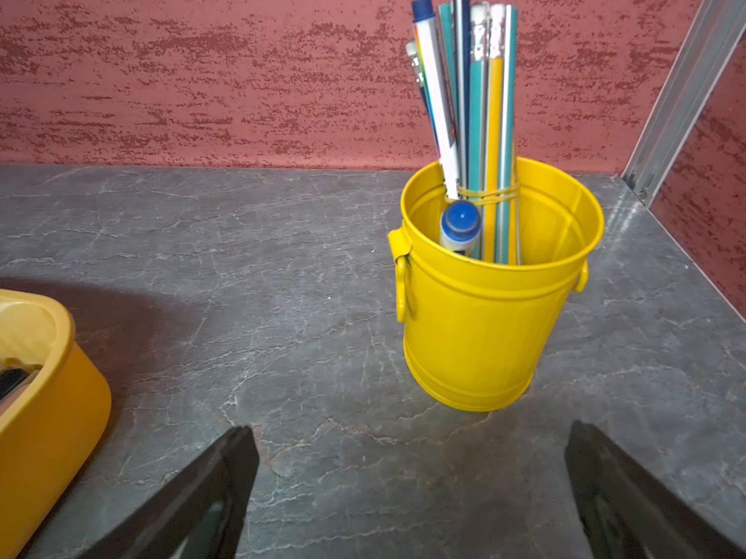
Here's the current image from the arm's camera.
L/R of the small yellow bucket-shaped pen cup at (483,327) w.r.t. gripper: Right
the small yellow bucket-shaped pen cup at (483,327) distance from viewpoint: 15.2cm
